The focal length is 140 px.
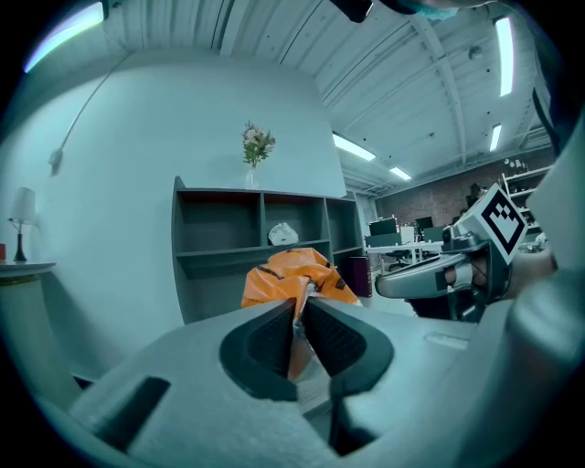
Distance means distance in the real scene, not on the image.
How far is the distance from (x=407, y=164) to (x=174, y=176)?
508.7 centimetres

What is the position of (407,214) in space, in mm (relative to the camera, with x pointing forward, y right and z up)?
(4274, 4178, 666)

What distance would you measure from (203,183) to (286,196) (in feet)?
1.269

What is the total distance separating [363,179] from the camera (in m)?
4.011

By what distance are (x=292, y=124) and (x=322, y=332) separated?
1104mm

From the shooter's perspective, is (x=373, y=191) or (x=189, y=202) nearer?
(x=189, y=202)

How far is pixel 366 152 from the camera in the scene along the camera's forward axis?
2191mm

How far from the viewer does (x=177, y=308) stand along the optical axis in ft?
1.393

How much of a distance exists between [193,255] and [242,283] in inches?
9.91

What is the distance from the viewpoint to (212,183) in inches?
22.07

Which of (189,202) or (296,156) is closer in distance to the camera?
(189,202)

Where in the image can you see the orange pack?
(295, 274)

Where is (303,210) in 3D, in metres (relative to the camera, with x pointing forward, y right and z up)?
(0.763, 0.052, 0.121)

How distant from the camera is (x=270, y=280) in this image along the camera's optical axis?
0.419ft

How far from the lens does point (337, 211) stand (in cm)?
86.1

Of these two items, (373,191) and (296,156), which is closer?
(296,156)

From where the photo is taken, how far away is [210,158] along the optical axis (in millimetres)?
563

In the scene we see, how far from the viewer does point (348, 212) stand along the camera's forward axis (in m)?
0.831
